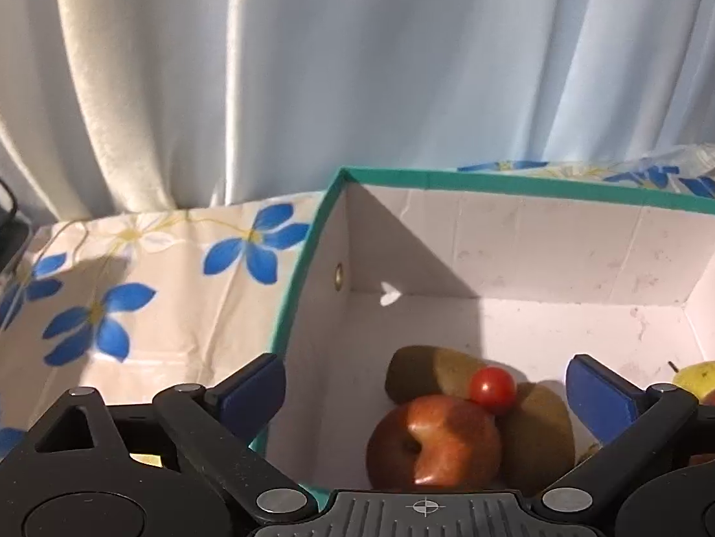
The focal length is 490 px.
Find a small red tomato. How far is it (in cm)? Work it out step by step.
Pixel: (492, 389)
Endpoints: (471, 376), (514, 401)
Size in the image = sqrt((514 - 471)**2 + (401 - 376)**2) = 50 px
Actual size ~ 2.7 cm
Distance from the camera = focal length * actual size / size in the image = 490 * 2.7 / 50 = 26.5 cm
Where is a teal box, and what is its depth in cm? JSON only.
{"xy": [669, 198], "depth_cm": 30.2}
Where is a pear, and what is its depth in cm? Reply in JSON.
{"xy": [711, 373], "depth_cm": 25.0}
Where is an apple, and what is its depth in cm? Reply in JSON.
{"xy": [432, 441], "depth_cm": 21.6}
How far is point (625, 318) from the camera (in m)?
0.353
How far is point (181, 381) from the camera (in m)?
0.285
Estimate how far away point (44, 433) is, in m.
0.064
